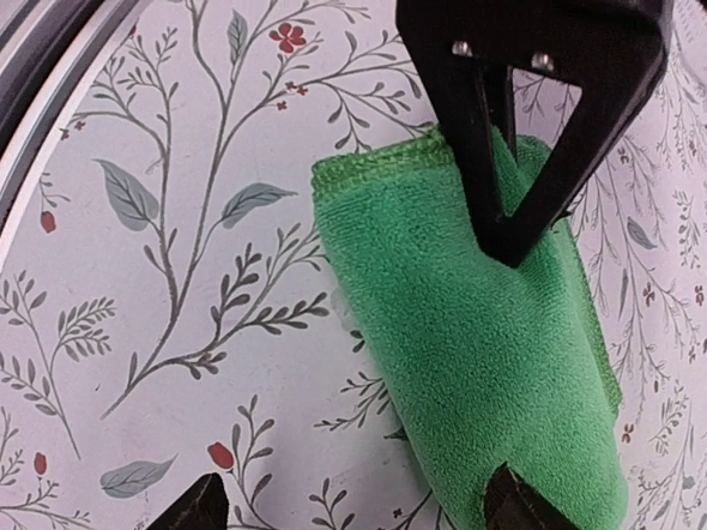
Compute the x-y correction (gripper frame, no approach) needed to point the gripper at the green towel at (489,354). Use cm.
The in-plane displacement from the gripper axis to the green towel at (489,354) amounts to 3.8 cm to the right and 2.3 cm up.
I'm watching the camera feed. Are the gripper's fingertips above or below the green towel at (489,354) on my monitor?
The gripper's fingertips appear below the green towel at (489,354) in the image.
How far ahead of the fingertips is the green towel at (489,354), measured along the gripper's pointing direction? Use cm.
2.9 cm along the approach axis.
